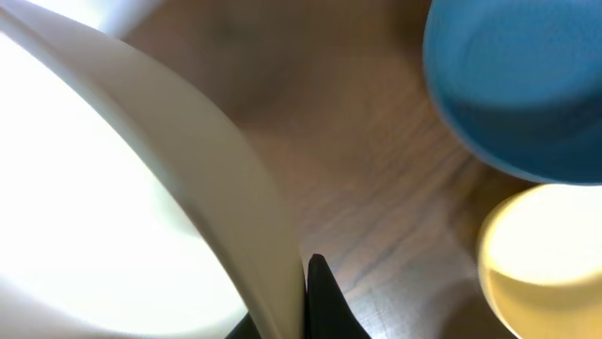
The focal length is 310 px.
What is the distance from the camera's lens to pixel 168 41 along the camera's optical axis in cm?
29.1

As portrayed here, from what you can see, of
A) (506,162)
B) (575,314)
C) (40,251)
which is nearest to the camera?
(40,251)

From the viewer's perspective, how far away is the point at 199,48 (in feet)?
0.928

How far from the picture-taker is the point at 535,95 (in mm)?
217

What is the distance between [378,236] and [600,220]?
151 millimetres

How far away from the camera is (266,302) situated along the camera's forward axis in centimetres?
5.7

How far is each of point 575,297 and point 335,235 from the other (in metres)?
0.175

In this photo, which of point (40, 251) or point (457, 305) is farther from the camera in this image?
point (457, 305)

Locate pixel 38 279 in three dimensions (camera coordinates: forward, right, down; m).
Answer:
(0.131, -0.113, 0.048)

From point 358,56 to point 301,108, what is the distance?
0.063 meters

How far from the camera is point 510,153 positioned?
0.641 feet

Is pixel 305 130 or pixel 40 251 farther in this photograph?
pixel 305 130

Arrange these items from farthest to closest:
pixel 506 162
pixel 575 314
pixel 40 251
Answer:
1. pixel 575 314
2. pixel 506 162
3. pixel 40 251

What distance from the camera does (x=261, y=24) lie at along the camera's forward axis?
26.7cm

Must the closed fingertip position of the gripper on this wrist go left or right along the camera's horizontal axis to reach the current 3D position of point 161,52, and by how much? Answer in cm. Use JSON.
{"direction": "left", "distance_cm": 13.2}

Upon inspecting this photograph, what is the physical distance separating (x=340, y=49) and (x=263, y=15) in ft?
0.246

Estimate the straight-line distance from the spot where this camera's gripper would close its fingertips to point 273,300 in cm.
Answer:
3.6

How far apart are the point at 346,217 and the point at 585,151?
16.4cm

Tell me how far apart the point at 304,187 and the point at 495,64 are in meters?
0.174

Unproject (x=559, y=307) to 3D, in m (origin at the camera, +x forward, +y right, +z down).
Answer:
(0.216, 0.186, 0.099)

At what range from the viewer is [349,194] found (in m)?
0.256

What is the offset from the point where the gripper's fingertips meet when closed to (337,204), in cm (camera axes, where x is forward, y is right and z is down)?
(16.4, 3.3, -0.4)

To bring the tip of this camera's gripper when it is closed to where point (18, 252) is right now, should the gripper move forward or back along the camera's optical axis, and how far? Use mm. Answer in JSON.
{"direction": "forward", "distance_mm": 32}

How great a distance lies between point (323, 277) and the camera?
79 mm

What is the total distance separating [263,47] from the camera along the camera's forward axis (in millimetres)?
267

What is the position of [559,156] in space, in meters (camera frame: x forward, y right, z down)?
(0.192, 0.166, -0.007)

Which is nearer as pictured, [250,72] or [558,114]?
[558,114]
